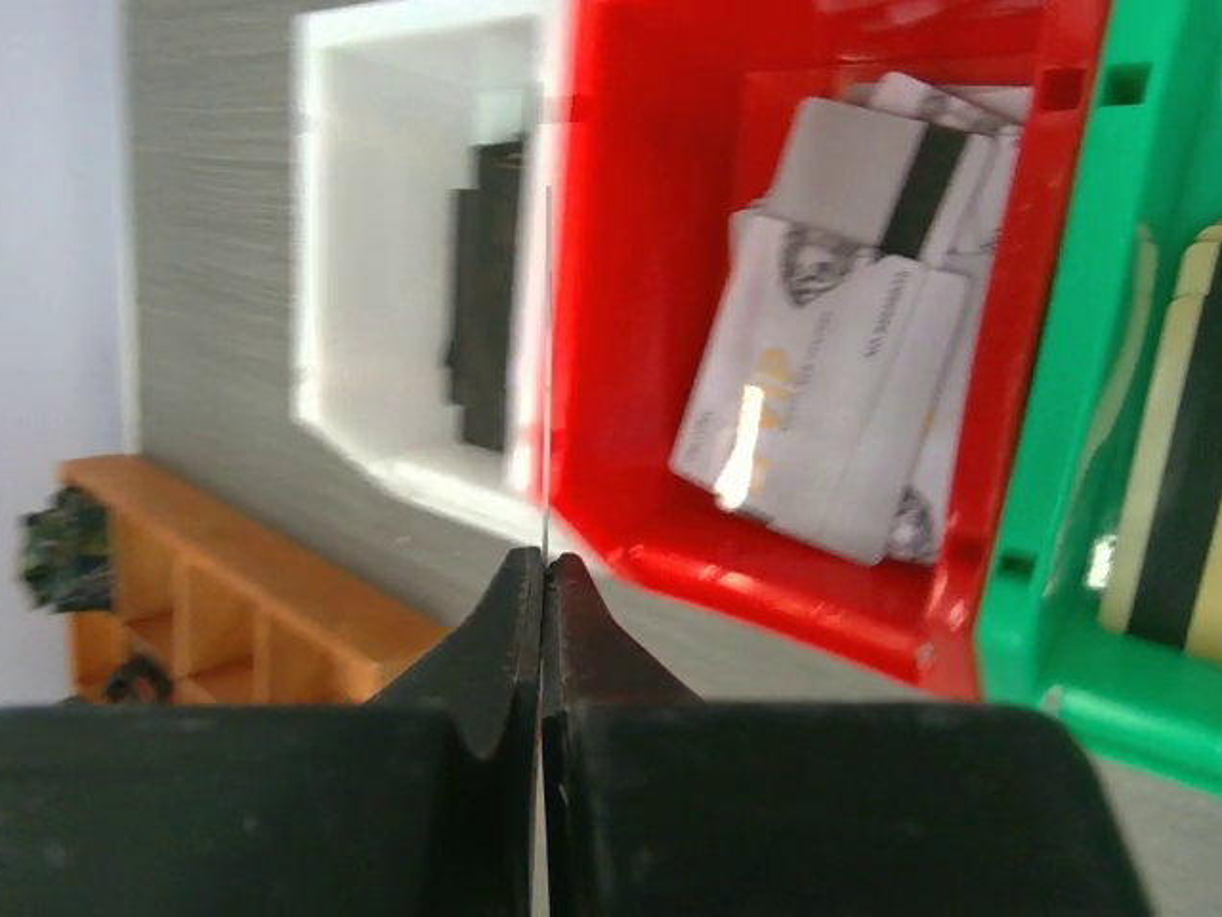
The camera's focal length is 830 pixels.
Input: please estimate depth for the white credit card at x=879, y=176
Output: 224mm
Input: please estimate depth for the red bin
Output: 235mm
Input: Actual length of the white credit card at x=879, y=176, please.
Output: 54mm
